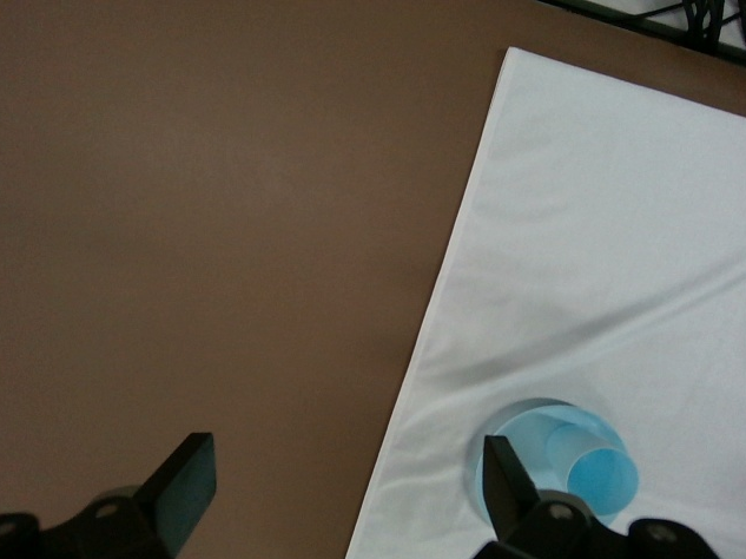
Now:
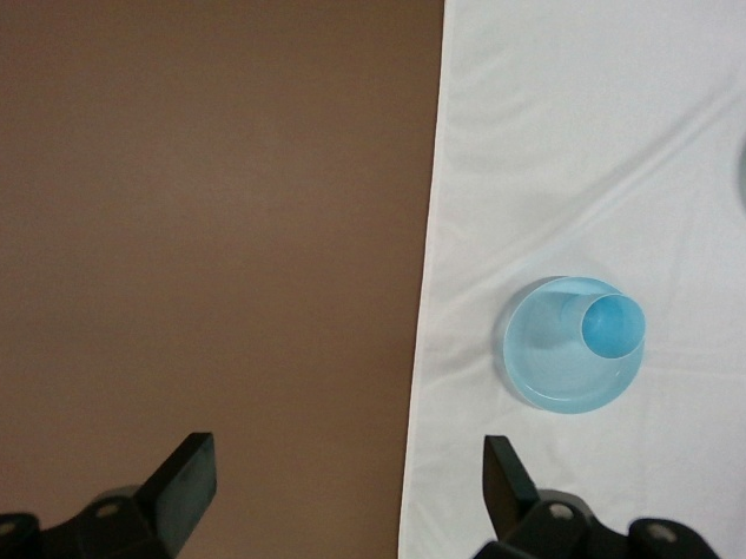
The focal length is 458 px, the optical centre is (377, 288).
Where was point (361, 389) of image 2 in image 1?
[314, 473]
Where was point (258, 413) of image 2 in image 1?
hidden
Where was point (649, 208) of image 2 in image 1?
[667, 348]
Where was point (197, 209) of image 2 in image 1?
[173, 240]
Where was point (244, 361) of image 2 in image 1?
[192, 416]
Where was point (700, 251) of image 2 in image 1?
[709, 405]
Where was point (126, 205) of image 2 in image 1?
[94, 219]
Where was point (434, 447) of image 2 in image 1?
[379, 549]
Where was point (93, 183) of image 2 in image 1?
[61, 185]
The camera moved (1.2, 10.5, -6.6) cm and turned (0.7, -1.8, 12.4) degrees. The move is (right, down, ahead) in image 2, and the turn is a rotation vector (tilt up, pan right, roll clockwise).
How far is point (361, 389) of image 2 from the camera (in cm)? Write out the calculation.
Match in image 1: (314, 473)
Lens distortion: small
Corrected for the turn = (314, 473) rotated by (-0.7, 1.8, -12.4) degrees = (370, 487)
Parallax in y = 487 − 389 = 98 px
Pixels from centre = 487 − 288 = 199 px
Depth = (focal length × move down − pixels from centre × move ahead) ÷ parallax = (458 × 10.5 − 199 × (-6.6)) ÷ 98 = (4809 − (-1313.4)) ÷ 98 = 6122.4 ÷ 98 = 62.5 cm
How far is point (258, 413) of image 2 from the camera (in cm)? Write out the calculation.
Match in image 1: hidden, so can't triangulate
Depth ≈ 62.6 cm
